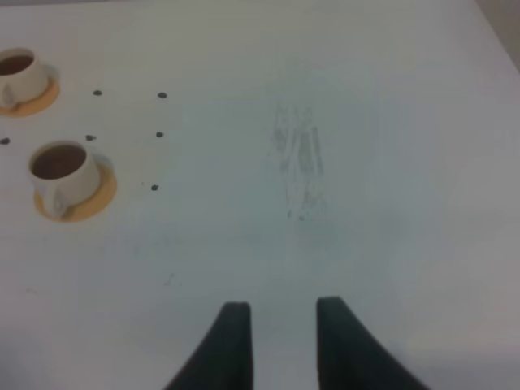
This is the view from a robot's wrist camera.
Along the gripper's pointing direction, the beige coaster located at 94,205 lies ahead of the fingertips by 31.2 centimeters.
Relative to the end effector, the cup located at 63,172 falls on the left.
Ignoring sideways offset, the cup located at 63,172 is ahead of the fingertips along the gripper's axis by 32.1 centimeters.
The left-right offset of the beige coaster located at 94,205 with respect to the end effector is 15.2 centimeters to the left.
